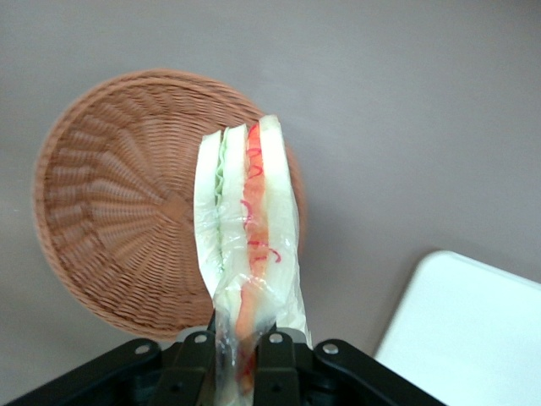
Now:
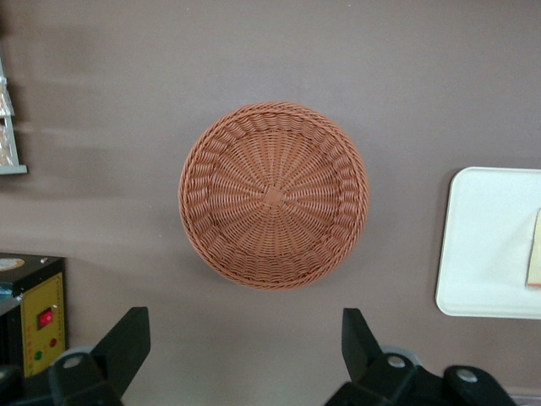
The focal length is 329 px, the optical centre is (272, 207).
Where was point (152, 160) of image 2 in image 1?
[30, 106]
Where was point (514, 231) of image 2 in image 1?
[480, 350]
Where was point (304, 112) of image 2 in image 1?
[242, 105]
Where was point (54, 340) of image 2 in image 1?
out of view
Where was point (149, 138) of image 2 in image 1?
[32, 74]
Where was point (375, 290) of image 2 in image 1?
hidden
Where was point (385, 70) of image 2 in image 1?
[380, 86]
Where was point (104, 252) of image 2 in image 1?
out of view
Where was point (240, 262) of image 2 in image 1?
[106, 281]
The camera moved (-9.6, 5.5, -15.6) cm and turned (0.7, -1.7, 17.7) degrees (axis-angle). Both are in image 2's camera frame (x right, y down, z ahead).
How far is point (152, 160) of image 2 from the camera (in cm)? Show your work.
Same point in image 1: (30, 106)
Lens distortion: small
With the camera's turn undone = (30, 106) rotated by (-0.7, 1.7, -17.7) degrees = (27, 187)
Shift in x = 27 − 152 = -125 px
Pixels from centre = 27 − 272 = -245 px
Depth = (focal length × move right − pixels from centre × move ahead) / shift = (329 × (-9.6) − (-245) × (-15.6)) / (-125) = (-3158.4 − 3822) / (-125) = -6980.4 / (-125) = 55.8 cm
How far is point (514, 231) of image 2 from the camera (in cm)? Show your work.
Same point in image 1: (480, 350)
Lens distortion: small
With the camera's turn undone = (480, 350) rotated by (-0.7, 1.7, -17.7) degrees = (530, 284)
Shift in y = 284 − 231 = 53 px
Pixels from centre = 284 − 207 = 77 px
Depth = (focal length × move down − pixels from centre × move ahead) / shift = (329 × 5.5 − 77 × (-15.6)) / 53 = (1809.5 − (-1201.2)) / 53 = 3010.7 / 53 = 56.8 cm
